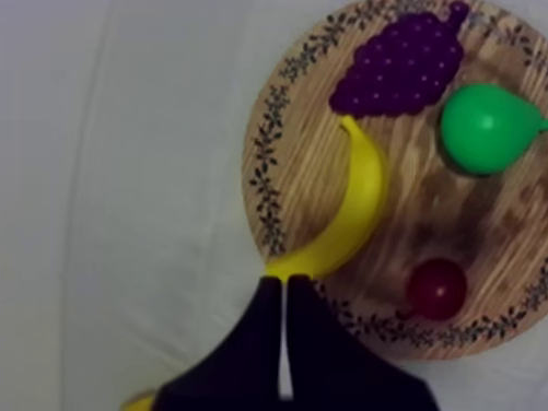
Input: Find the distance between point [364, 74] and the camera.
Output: about 31.7 centimetres
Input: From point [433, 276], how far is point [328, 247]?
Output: about 8.8 centimetres
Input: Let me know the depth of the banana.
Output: about 33.5 centimetres
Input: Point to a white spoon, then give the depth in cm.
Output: I don't see any white spoon in this image.
